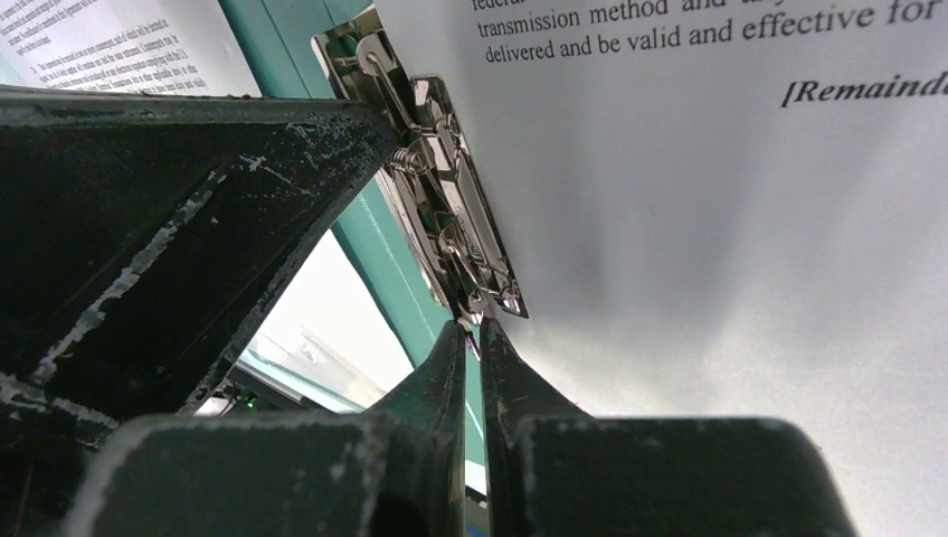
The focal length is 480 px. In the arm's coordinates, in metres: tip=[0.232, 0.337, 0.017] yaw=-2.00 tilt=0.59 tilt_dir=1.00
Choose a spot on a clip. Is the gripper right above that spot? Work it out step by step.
Clip: pixel (447, 201)
Where the gripper would land: (477, 323)
Error right in the image ≈ -0.008 m
Error up in the image ≈ 0.046 m
Image right, in the arm's axes = (cos(yaw), sin(yaw)) = (cos(-2.00), sin(-2.00)) = (-0.416, -0.909)
Image up, in the arm's axes = (-sin(yaw), cos(yaw)) = (0.909, -0.416)
Move = error right * image right + error up * image up = -0.008 * (-0.416, -0.909) + 0.046 * (0.909, -0.416) = (0.045, -0.012) m
Goal = tip + move = (0.232, 0.337) + (0.045, -0.012) = (0.277, 0.325) m
Length of the move = sqrt(0.045^2 + (-0.012)^2) = 0.047 m
Lined up (within 0.02 m)? 0.047 >= 0.02, so no
